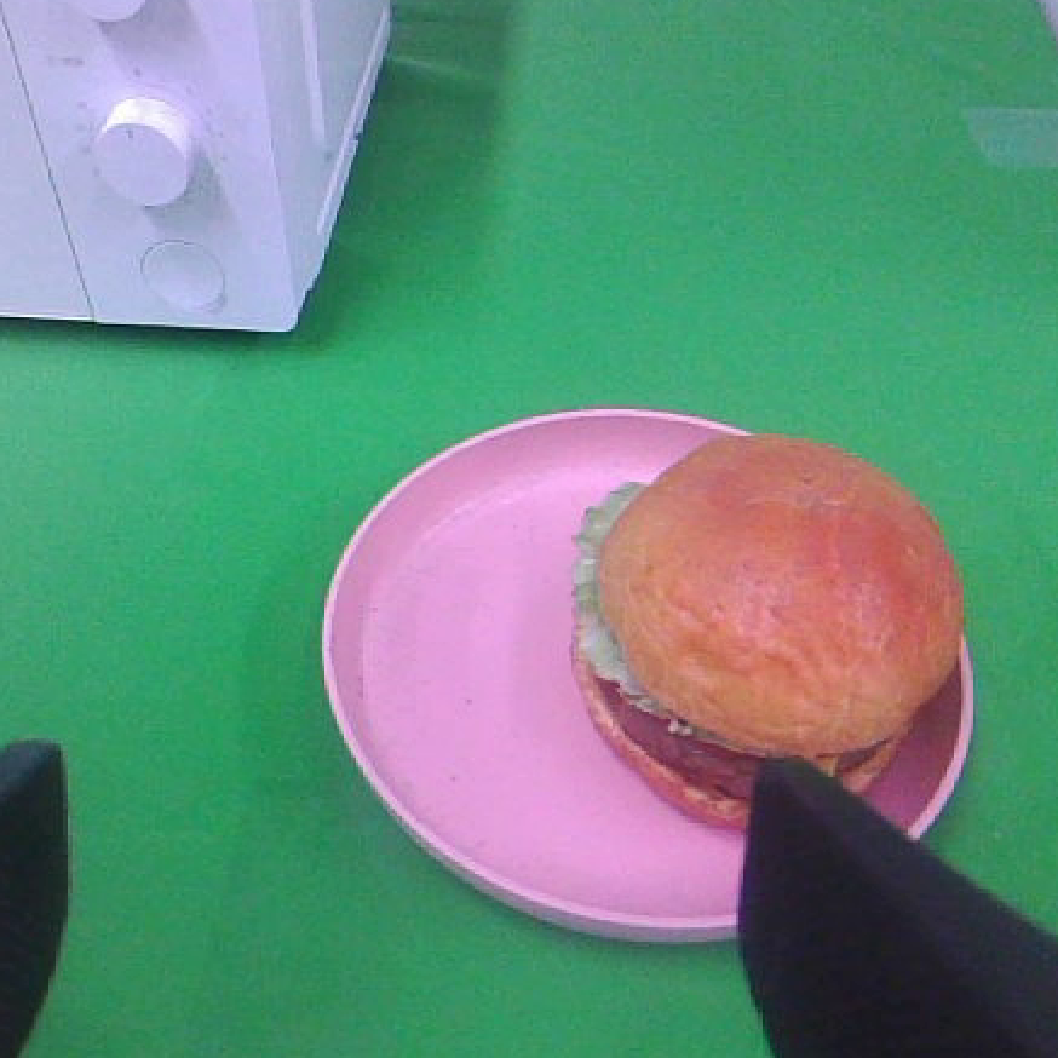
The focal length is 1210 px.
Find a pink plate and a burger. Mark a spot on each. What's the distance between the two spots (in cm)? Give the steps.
Pink plate: at (473, 739), depth ≈ 39.3 cm
Burger: at (768, 594), depth ≈ 31.5 cm
Gap in the image plane ≈ 9.0 cm
Depth gap = 39.3 - 31.5 = 7.8 cm
Distance = √(gap in the image plane² + depth gap²) = √(9.0² + 7.8²) = 11.9 cm
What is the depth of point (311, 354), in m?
0.540
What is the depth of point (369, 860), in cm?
38.4
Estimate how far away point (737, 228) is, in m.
0.591
